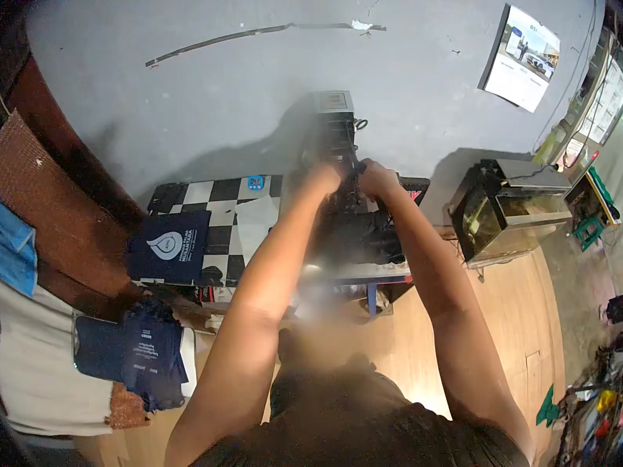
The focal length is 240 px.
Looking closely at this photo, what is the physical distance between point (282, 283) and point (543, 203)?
1.51 metres

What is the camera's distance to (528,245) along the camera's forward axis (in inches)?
44.60

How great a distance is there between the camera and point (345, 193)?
61.4 cm

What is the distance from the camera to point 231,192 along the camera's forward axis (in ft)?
3.27

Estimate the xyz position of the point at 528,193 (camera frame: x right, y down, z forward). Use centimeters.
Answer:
(121.4, -22.3, 90.8)

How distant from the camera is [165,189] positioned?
1.04 m

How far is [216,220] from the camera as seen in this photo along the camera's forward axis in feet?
3.06

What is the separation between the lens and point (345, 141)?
0.68 m

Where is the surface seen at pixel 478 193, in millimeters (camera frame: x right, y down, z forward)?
(976, -233, 1142)

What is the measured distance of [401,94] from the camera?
0.75 meters

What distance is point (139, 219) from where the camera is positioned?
3.200ft

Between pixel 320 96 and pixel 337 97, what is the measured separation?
60 mm

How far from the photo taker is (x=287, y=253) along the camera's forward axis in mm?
373

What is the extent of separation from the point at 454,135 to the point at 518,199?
54.2cm

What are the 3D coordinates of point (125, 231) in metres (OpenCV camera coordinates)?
(-0.938, -0.008, 0.931)
